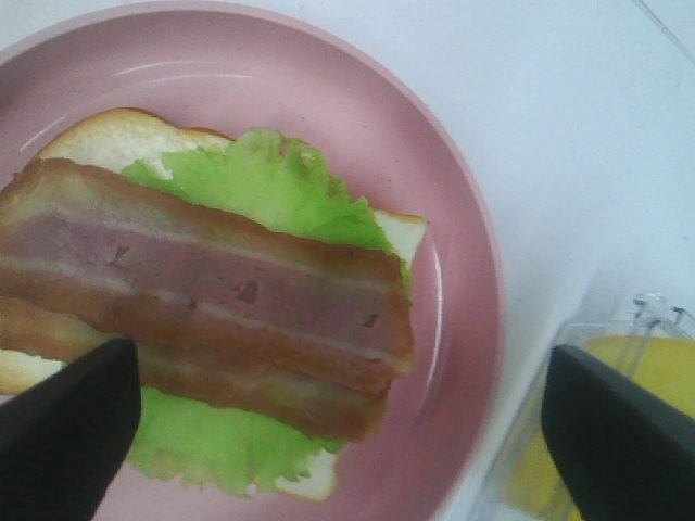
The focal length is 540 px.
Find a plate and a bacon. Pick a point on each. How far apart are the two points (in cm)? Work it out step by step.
Plate: pixel (225, 67), depth ~ 19.6 cm
Bacon: pixel (258, 314), depth ~ 17.7 cm
Difference across the image ~ 8.8 cm
Depth difference = 19.6 - 17.7 = 1.9 cm
Total distance = sqrt(difference across the image**2 + depth difference**2) = sqrt(8.8**2 + 1.9**2) = 9.0 cm
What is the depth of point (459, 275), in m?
0.220
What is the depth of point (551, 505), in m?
0.207
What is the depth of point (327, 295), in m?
0.185
